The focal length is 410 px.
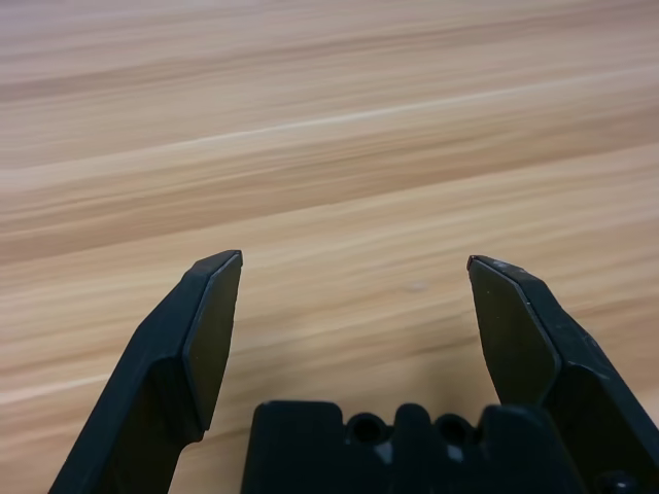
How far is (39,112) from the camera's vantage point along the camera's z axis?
0.309 metres

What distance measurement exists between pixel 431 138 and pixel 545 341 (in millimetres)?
209

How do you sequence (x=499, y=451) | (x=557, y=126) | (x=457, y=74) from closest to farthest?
(x=499, y=451)
(x=557, y=126)
(x=457, y=74)

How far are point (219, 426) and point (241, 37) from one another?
1.193 ft

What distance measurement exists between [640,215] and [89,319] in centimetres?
28.0

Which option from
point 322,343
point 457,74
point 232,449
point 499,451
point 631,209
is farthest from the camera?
point 457,74

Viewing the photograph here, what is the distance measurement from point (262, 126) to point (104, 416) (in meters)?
0.248

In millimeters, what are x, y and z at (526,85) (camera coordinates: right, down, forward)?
(149, -125, 305)

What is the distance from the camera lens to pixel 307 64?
346 millimetres

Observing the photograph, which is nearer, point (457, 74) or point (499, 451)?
point (499, 451)

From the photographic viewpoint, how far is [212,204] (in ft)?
0.759

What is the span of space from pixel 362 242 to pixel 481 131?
12.7cm

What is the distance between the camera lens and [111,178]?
250mm

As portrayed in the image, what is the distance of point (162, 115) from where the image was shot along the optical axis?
0.299 meters

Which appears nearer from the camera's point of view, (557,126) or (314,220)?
(314,220)

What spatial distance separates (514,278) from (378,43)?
13.06 inches

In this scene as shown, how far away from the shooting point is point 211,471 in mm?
141

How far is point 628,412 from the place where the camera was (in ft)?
0.219

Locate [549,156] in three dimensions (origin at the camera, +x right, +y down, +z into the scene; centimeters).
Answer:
(13.6, -5.8, 24.9)

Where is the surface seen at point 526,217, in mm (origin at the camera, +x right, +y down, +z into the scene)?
(106, -18, 217)

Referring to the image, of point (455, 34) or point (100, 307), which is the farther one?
point (455, 34)

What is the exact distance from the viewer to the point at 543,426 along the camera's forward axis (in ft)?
0.201

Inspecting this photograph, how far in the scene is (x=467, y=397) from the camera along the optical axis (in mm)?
154
